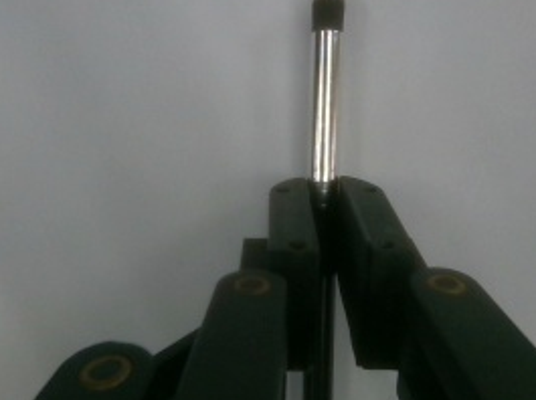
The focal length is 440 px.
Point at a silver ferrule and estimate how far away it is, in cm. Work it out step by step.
Pixel: (322, 93)
Edge pixels: (323, 192), (327, 31)
Span in the image = sqrt((327 - 323)**2 + (192 - 31)**2) = 161 px
Actual span ~ 3.4 cm
Depth = focal length * actual span / span in the image = 440 * 3.4 / 161 = 9.3 cm
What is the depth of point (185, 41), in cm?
11.0
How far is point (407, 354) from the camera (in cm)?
7.0
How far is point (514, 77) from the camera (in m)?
0.11
